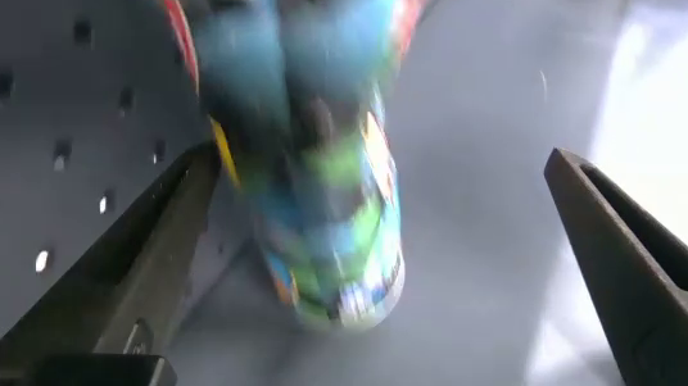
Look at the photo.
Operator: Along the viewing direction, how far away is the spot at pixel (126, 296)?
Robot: 7.7 cm
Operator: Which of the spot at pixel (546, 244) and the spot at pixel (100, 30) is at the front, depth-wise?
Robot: the spot at pixel (100, 30)
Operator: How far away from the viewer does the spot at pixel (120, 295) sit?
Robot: 7.7 cm
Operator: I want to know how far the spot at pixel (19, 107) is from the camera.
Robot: 10.7 cm
